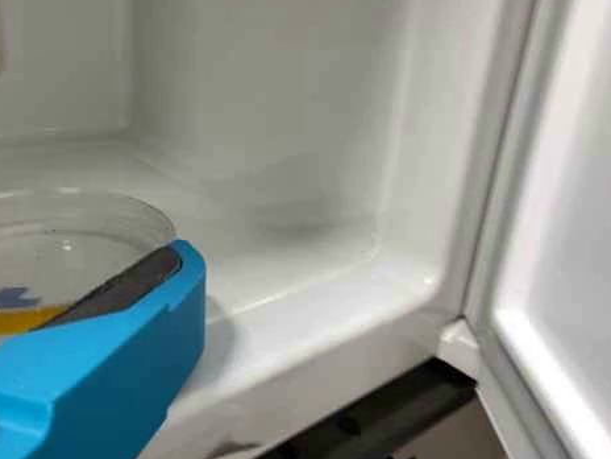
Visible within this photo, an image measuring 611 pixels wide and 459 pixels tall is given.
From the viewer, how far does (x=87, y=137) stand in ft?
1.25

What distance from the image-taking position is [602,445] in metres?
0.17

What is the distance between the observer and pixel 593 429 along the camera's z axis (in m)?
0.18

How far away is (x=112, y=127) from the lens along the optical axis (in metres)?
0.39
